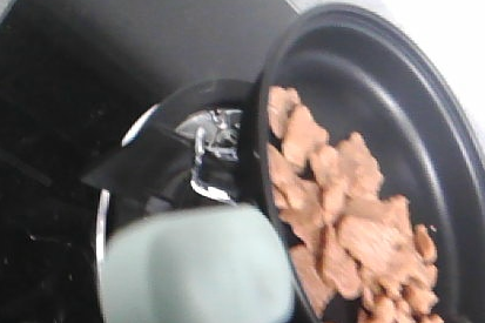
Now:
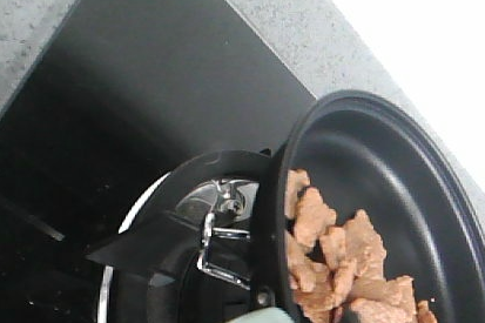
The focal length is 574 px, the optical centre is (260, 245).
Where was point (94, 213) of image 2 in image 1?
[88, 140]
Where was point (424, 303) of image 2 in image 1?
[422, 229]
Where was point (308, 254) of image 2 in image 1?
[298, 173]
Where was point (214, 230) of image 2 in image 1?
[206, 149]
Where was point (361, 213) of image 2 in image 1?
[355, 135]
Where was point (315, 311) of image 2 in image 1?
[305, 229]
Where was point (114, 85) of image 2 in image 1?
[104, 10]
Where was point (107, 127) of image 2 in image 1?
[98, 53]
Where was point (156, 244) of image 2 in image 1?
[149, 163]
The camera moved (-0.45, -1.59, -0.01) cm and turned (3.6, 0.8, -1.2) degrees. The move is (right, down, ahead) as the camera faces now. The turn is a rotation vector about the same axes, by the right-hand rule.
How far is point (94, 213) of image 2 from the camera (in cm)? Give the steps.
Same point in image 1: (88, 140)
Lens distortion: small
With the camera's turn undone = (88, 140) rotated by (-3.6, -0.8, 1.2) degrees = (83, 173)
Shift in y = 173 − 213 = -40 px
Pixels from centre = 173 − 245 = -72 px
Depth = (focal length × move down − pixels from centre × move ahead) / shift = (574 × (-1.59) − (-72) × (-0.01)) / (-40) = (-912.66 − 0.72) / (-40) = -913.38 / (-40) = 22.8 cm
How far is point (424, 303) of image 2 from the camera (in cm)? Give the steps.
Same point in image 1: (422, 229)
Lens distortion: small
With the camera's turn undone = (422, 229) rotated by (-3.6, -0.8, 1.2) degrees = (413, 268)
Shift in y = 268 − 303 = -35 px
Pixels from centre = 268 − 245 = 23 px
Depth = (focal length × move down − pixels from centre × move ahead) / shift = (574 × (-1.59) − 23 × (-0.01)) / (-35) = (-912.66 − (-0.23)) / (-35) = -912.43 / (-35) = 26.1 cm
